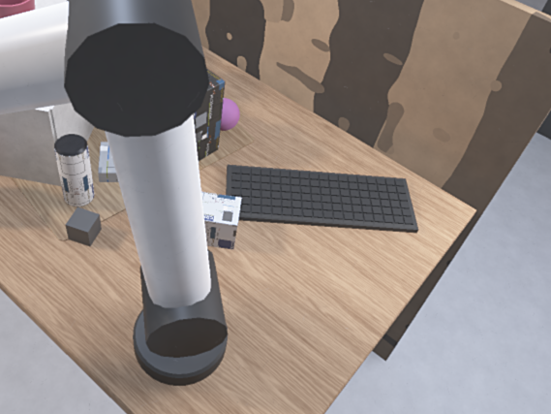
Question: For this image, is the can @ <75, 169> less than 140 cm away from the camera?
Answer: Yep

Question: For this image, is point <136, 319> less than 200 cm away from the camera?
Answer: Yep

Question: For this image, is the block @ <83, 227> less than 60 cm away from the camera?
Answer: Nope

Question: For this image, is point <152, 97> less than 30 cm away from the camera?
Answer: Nope

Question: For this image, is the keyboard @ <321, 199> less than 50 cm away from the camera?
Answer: Nope

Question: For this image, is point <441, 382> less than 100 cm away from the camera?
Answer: Nope

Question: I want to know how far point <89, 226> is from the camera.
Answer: 92.4 cm

